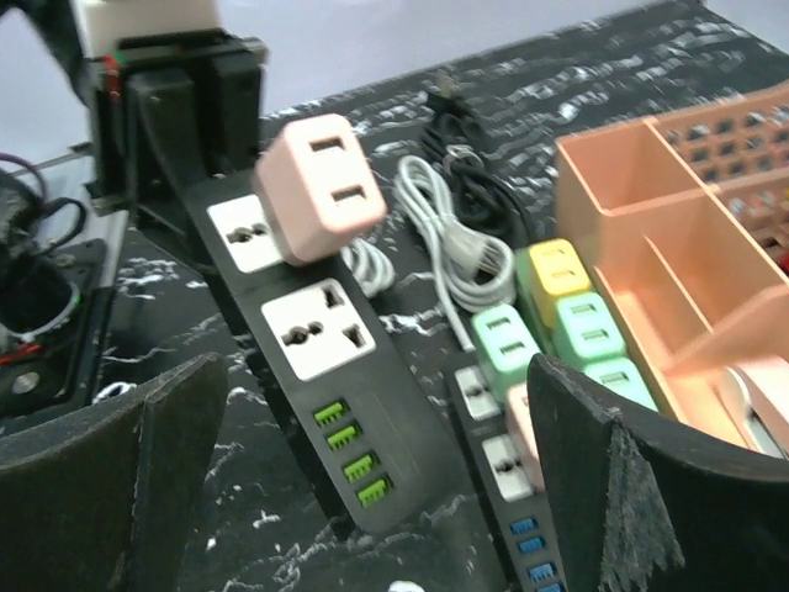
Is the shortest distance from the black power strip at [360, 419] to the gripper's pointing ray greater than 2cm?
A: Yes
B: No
A
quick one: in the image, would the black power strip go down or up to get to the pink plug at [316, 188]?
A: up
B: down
A
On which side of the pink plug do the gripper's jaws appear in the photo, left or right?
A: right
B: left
A
